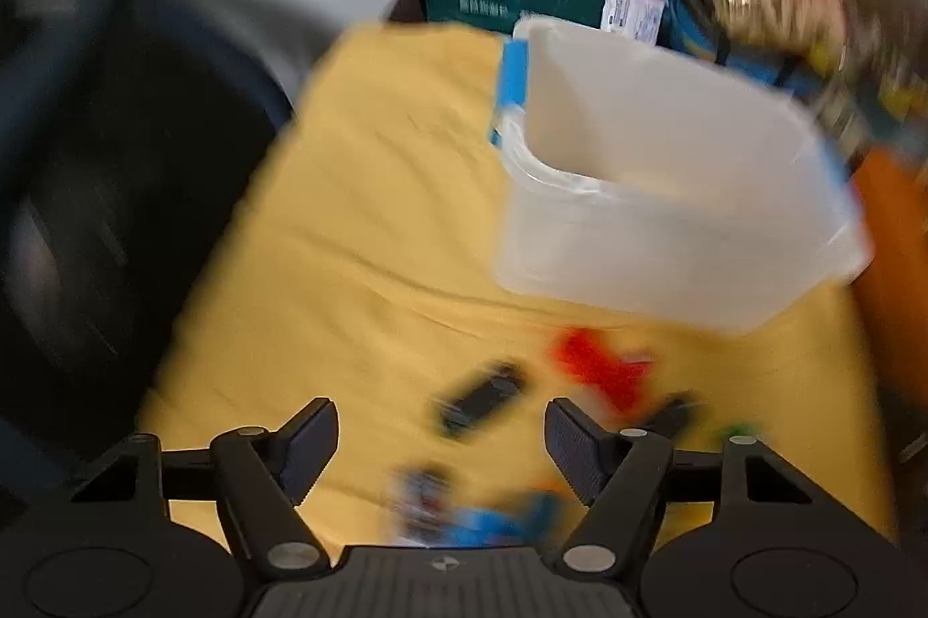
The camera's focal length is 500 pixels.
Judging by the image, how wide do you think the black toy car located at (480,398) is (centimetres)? 3
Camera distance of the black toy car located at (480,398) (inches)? 15
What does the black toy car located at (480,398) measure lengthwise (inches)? 3
